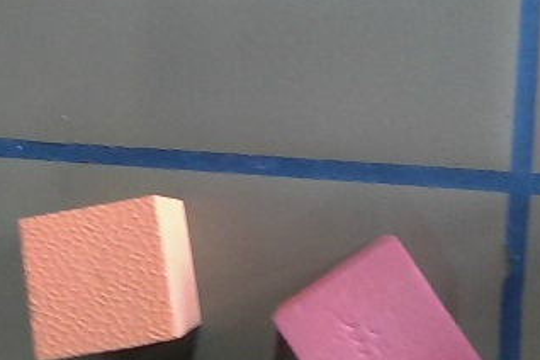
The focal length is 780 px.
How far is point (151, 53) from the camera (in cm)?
39.3
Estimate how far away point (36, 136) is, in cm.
39.5
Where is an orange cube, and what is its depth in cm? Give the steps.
Position in the image: (111, 282)
Opposite edges: (97, 206), (120, 348)
Apparent size = √((120 - 97)² + (348 - 206)²) = 144 px
Real size ≈ 5.9 cm
Distance = focal length × real size / apparent size = 780 × 5.9 / 144 = 32.0 cm
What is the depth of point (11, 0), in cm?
40.3
